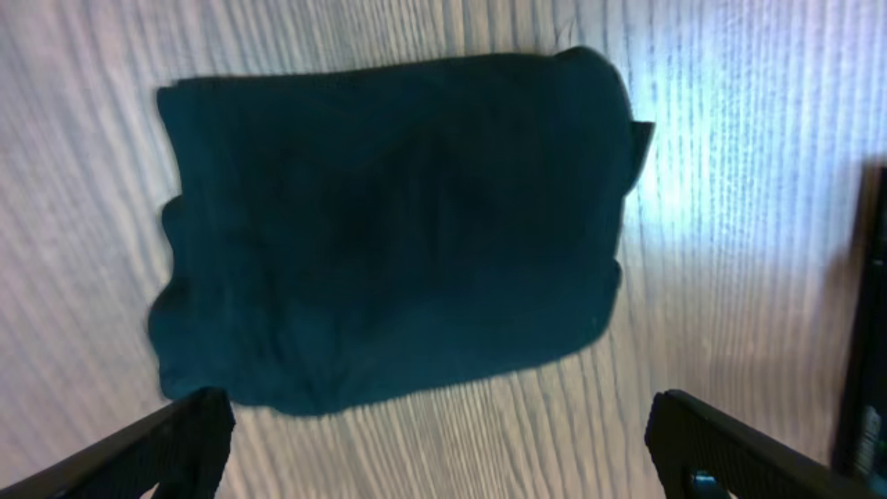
The black cloth near (x=392, y=219) is located 97 mm from the end effector's fingertips.
